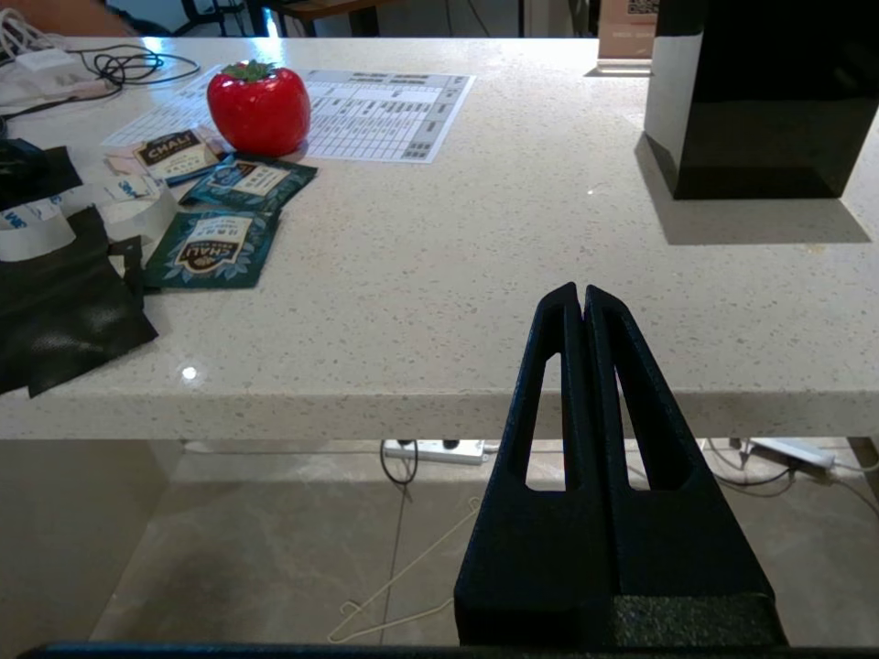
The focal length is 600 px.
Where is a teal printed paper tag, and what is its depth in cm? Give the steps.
Pixel: (210, 254)
Edge pixels: (156, 248), (269, 248)
Size in pixels = 269 - 156 = 113 px
True size ≈ 7.6 cm
Depth = focal length × true size / size in pixels = 600 × 7.6 / 113 = 40.4 cm
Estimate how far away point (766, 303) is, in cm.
36.8
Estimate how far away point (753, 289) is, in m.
0.377
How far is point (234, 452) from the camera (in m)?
1.320
